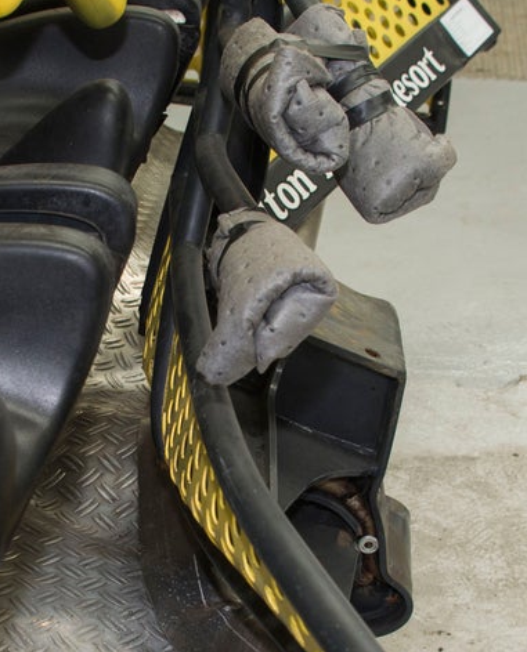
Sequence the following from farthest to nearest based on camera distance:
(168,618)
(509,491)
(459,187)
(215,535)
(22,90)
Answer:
(459,187)
(509,491)
(22,90)
(168,618)
(215,535)

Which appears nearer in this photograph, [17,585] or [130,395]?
[17,585]

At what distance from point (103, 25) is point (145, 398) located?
42cm

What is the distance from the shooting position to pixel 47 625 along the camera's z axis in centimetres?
123

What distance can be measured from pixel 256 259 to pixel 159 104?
57 centimetres

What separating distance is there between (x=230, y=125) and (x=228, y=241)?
10.3 inches

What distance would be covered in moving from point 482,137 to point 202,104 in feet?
5.64

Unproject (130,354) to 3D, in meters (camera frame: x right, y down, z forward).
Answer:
(-0.16, 0.03, 1.61)

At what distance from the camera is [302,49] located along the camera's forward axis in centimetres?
103

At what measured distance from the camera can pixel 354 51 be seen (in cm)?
107

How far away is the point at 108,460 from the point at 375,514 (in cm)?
28

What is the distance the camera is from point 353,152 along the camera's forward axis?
105cm

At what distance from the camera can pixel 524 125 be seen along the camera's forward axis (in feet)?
9.48

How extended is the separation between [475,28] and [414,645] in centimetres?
77

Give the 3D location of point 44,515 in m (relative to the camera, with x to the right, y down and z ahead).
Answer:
(-0.21, 0.19, 1.35)

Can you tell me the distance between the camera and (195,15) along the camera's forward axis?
5.05 ft

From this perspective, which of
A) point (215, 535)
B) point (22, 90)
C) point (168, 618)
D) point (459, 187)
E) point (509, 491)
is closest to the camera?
point (215, 535)

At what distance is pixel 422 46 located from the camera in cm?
171

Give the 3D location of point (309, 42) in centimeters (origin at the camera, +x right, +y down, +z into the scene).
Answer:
(4, -22, 106)

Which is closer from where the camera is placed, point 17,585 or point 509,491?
point 17,585

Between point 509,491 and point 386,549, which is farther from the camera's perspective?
point 509,491

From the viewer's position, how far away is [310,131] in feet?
3.32

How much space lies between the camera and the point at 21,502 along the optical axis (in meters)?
0.85
